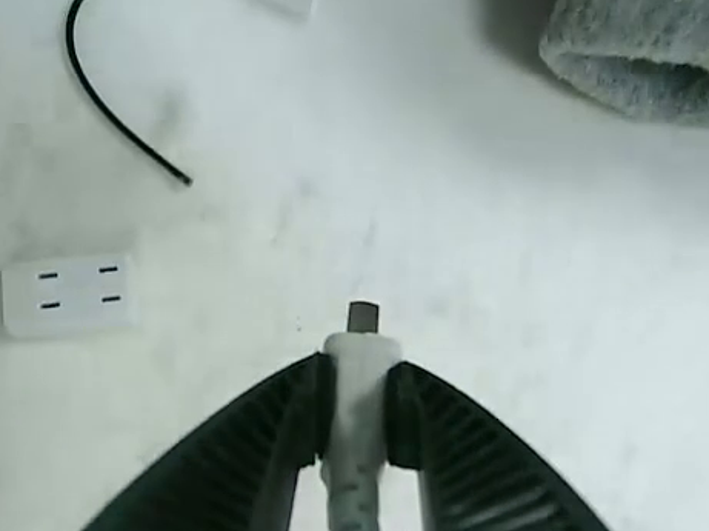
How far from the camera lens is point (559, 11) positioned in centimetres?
30.3

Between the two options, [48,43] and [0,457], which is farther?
[48,43]

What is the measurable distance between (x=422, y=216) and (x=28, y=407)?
0.598 ft

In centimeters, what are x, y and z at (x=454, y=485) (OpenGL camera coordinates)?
(1.4, -3.1, -9.7)

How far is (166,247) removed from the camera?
0.30 meters

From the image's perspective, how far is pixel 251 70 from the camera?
0.33 meters

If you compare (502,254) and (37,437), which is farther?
(502,254)

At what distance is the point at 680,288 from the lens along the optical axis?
13.35 inches

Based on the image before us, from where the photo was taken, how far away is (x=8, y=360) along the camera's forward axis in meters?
0.28

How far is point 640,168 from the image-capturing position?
0.35 meters

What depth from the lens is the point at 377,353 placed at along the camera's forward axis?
0.14 m

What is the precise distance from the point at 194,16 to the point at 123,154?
78mm

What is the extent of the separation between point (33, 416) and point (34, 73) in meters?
0.15

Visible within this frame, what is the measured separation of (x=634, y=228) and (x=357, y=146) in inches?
5.73

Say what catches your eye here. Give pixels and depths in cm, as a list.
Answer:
- white table (622,287): 33.4 cm
- lone socket (66,293): 27.9 cm
- white plug (356,417): 13.0 cm

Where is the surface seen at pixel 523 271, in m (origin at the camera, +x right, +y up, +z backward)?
(0.081, -0.003, -0.326)

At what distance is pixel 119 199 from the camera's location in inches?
11.86
